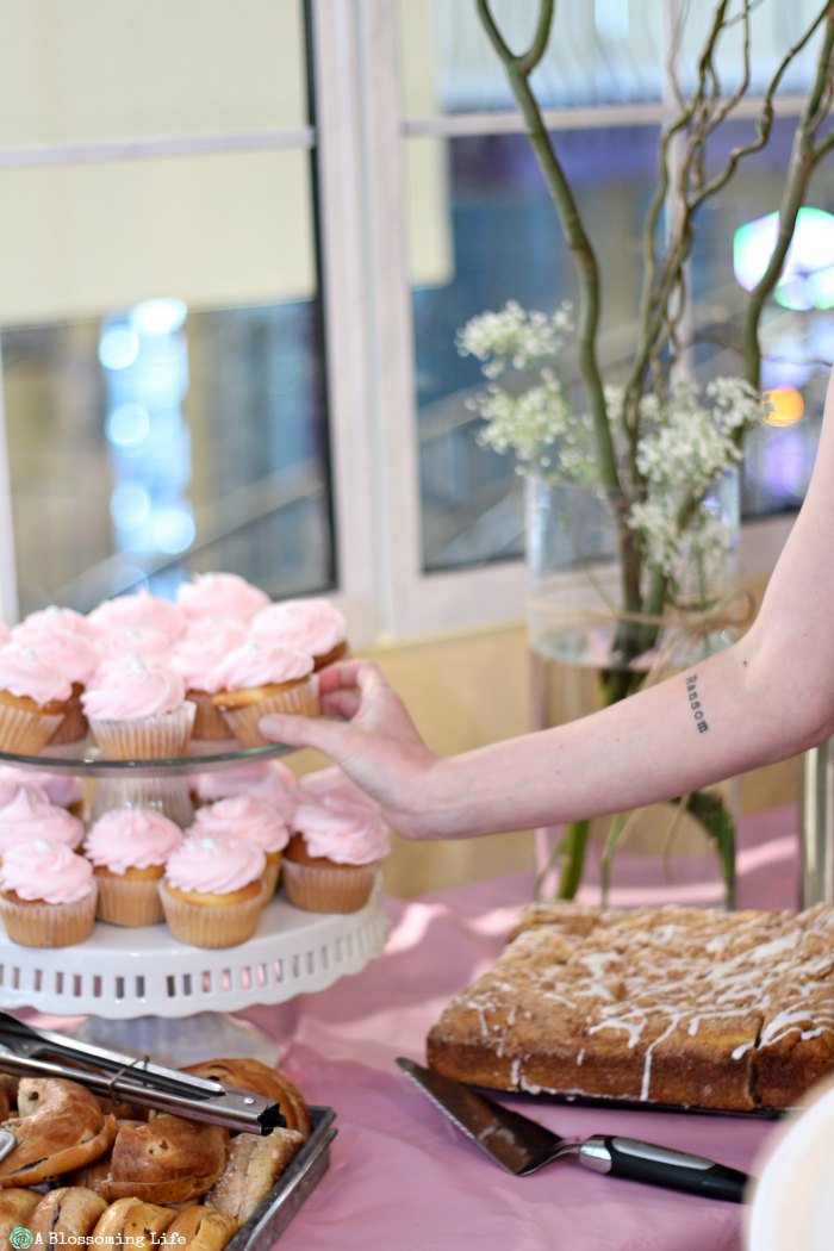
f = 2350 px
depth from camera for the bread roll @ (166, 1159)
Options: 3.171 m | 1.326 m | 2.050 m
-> 1.326 m
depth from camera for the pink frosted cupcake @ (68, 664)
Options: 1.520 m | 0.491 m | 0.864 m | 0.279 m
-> 1.520 m
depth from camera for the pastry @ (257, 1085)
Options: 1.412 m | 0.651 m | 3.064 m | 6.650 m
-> 1.412 m
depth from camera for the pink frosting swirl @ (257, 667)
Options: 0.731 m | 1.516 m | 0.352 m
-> 1.516 m
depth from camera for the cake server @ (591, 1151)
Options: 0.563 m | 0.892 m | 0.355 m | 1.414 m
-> 1.414 m
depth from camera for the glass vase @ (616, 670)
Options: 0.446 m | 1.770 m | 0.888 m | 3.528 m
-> 1.770 m
